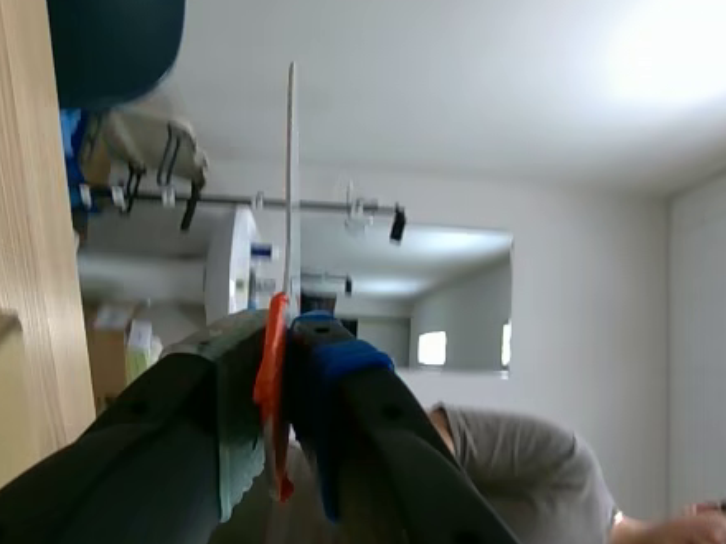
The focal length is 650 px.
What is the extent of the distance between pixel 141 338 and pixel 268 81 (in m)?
0.85

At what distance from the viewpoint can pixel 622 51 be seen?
153.2cm

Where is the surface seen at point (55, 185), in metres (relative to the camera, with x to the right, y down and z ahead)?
(-0.219, -0.062, 0.455)

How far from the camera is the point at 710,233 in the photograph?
2195 mm

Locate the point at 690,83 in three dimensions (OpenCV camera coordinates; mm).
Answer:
(816, -470, 1653)

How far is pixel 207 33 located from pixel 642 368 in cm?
183.0

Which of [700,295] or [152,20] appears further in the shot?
[700,295]

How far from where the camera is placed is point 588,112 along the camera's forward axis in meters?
1.83

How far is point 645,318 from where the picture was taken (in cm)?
235.9

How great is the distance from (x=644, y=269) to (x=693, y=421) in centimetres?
56.2

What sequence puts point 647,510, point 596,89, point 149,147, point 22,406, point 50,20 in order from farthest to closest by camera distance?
point 647,510 → point 149,147 → point 596,89 → point 50,20 → point 22,406

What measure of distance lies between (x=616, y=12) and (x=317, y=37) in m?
0.66

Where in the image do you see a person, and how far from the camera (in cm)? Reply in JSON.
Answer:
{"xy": [533, 485], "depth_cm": 87.0}

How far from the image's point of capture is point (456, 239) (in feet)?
7.83

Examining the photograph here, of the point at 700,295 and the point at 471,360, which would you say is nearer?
the point at 700,295

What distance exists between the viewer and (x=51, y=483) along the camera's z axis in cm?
6.8

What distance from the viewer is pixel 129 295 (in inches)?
84.04

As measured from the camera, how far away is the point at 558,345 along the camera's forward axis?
7.660 feet
